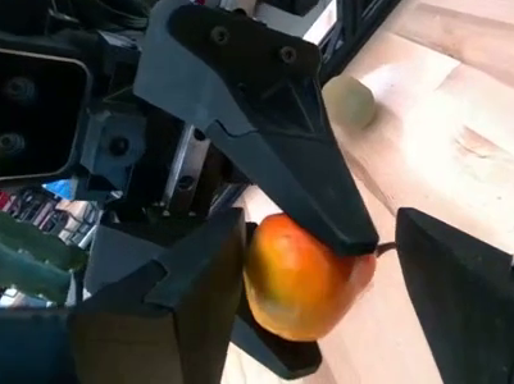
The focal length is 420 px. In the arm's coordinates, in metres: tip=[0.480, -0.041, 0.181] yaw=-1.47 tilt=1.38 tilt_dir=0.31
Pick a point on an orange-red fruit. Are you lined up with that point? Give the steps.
Orange-red fruit: pixel (305, 282)
Spot straight below the gripper: (323, 229)
Gap right in the image ~ -0.001 m
Gap up in the image ~ -0.020 m
Image right, in the arm's axes = (cos(yaw), sin(yaw)) = (cos(-1.47), sin(-1.47)) = (0.101, -0.995)
Image up, in the arm's axes = (-sin(yaw), cos(yaw)) = (0.995, 0.101)
Move = gap right * image right + gap up * image up = -0.001 * (0.101, -0.995) + (-0.020) * (0.995, 0.101) = (-0.020, -0.001) m
New position = tip + move = (0.480, -0.041) + (-0.020, -0.001) = (0.460, -0.042) m
Length of the move = sqrt((-0.020)**2 + (-0.001)**2) = 0.02002 m
Lined up (within 0.02 m)? 0.02002 >= 0.02, so no
